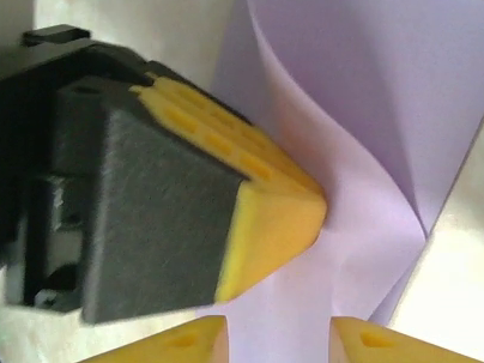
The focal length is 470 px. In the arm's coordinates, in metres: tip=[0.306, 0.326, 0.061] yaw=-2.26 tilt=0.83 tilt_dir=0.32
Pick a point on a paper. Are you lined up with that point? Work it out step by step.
Paper: at (370, 70)
Spot straight below the gripper: (405, 281)
Gap right in the image ~ -0.011 m
Gap up in the image ~ 0.059 m
Image right, in the arm's axes = (cos(yaw), sin(yaw)) = (cos(-2.26), sin(-2.26)) = (-0.636, -0.772)
Image up, in the arm's axes = (-sin(yaw), cos(yaw)) = (0.772, -0.636)
Move = gap right * image right + gap up * image up = -0.011 * (-0.636, -0.772) + 0.059 * (0.772, -0.636) = (0.053, -0.029) m
Goal = tip + move = (0.306, 0.326) + (0.053, -0.029) = (0.359, 0.297) m
Length of the move = sqrt(0.053**2 + (-0.029)**2) = 0.060 m
Lined up (within 0.02 m)? 0.060 >= 0.02, so no
